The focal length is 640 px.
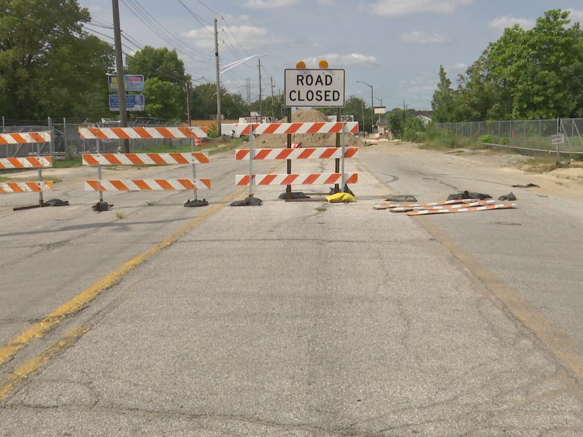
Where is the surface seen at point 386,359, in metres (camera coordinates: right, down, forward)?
(0.67, 1.01, 4.55)

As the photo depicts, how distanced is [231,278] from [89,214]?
22.3ft

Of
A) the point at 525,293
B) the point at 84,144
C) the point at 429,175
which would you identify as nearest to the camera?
the point at 525,293

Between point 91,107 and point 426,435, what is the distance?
68.7m

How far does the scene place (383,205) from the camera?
508 inches

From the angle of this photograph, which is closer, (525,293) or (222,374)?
(222,374)

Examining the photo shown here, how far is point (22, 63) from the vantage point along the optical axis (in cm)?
4856

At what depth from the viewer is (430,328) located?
522cm

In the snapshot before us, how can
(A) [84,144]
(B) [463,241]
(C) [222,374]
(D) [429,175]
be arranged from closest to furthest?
(C) [222,374], (B) [463,241], (D) [429,175], (A) [84,144]

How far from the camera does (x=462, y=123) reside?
193 ft

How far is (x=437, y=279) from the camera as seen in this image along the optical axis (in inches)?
270

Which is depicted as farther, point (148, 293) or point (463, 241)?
point (463, 241)

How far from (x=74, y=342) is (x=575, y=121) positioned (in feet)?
121

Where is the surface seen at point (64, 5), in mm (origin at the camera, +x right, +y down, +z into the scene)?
(-17413, -16394, 49603)

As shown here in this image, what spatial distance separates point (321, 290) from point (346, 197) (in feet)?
23.7

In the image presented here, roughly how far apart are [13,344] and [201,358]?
154 centimetres

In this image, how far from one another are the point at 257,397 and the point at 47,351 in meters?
1.83

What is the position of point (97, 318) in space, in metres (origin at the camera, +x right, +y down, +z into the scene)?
(-1.70, 0.87, 5.63)

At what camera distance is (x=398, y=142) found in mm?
74831

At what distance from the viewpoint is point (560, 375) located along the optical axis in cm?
422

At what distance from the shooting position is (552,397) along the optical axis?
390 centimetres

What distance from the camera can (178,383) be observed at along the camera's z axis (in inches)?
165

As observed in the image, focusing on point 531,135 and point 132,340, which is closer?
point 132,340
